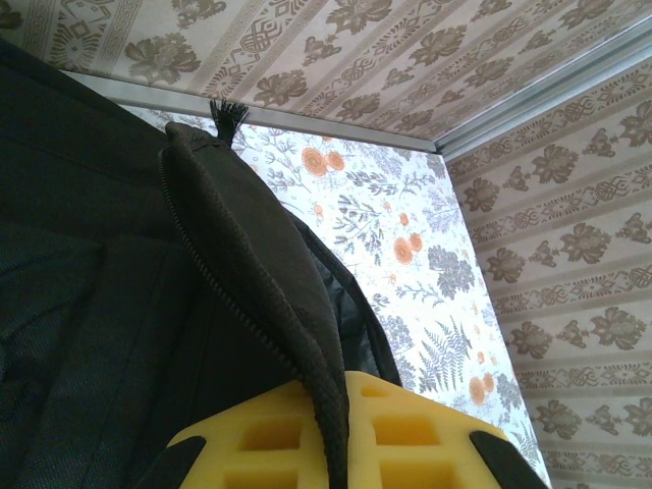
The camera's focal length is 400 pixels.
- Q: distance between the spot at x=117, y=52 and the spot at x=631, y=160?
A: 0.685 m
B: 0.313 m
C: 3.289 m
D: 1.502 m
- A
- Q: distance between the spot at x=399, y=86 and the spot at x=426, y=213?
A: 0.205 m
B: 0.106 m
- A
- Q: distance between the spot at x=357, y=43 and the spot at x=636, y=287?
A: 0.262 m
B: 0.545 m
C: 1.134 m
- B
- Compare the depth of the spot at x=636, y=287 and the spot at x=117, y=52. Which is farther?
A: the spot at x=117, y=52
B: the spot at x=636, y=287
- B
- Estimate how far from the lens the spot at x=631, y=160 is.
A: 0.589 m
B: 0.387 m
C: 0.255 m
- A
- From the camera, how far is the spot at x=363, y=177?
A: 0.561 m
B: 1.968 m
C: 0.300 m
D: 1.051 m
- A
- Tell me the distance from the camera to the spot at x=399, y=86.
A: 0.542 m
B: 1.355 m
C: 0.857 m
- A
